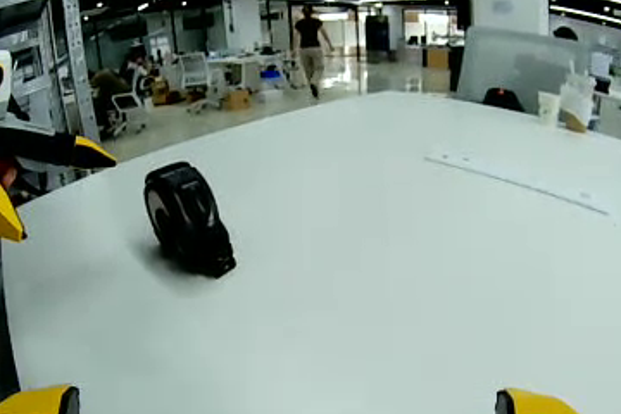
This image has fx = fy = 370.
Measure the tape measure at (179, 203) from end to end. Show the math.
Actual size ≈ 10.1 cm
Opposite edges: (165, 165), (206, 271)
Size in the image = √((206 − 165)² + (271 − 165)²) = 114 px
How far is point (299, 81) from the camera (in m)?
4.84
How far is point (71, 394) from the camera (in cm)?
9.1
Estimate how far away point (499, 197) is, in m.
0.40
